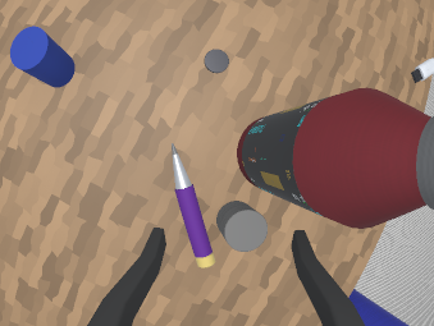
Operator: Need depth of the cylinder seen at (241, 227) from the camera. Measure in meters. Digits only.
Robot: 0.179
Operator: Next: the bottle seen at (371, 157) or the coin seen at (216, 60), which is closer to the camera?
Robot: bottle
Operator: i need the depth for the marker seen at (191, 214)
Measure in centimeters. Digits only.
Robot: 19.1
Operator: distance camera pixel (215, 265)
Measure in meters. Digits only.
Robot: 0.210
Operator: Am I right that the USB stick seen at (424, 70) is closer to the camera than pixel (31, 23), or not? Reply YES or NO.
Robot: NO
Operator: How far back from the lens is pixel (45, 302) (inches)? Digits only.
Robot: 7.4
